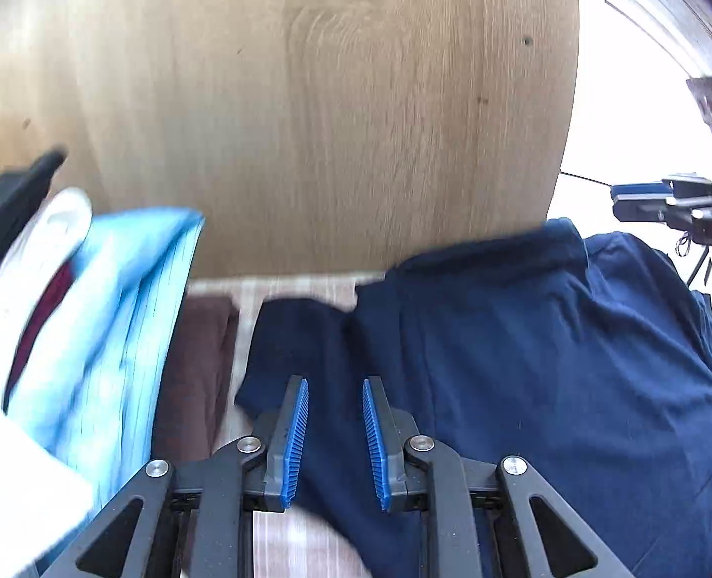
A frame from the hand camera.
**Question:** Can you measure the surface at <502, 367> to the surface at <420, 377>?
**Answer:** Approximately 6.2 cm.

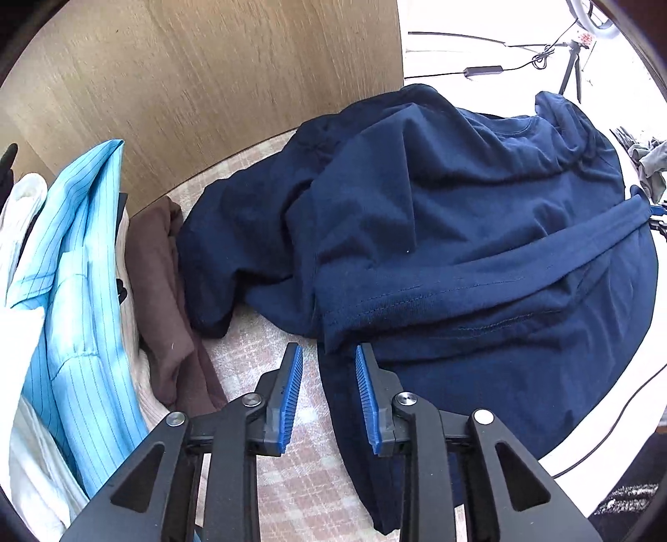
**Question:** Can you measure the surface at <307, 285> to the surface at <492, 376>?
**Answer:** Approximately 13.7 cm.

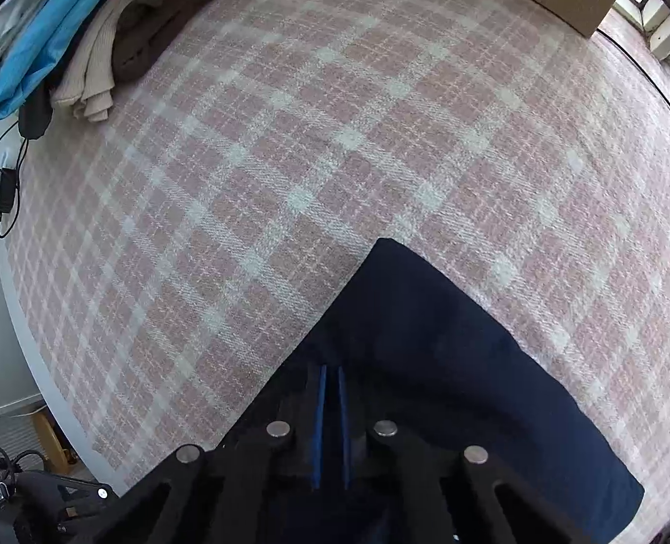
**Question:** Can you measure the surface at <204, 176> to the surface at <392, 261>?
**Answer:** Approximately 10.4 cm.

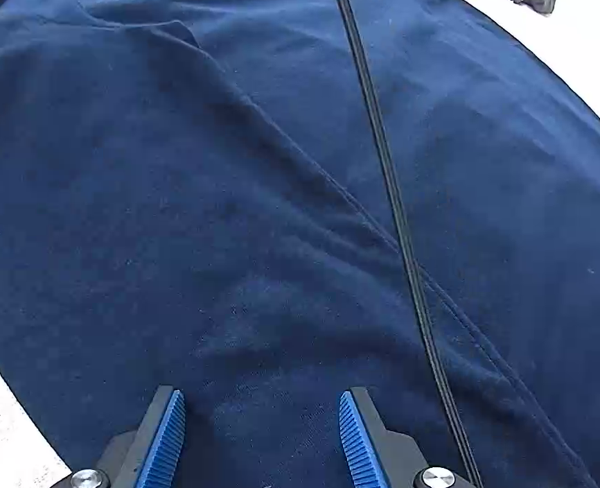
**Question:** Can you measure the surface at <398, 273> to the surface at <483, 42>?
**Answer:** Approximately 20.9 cm.

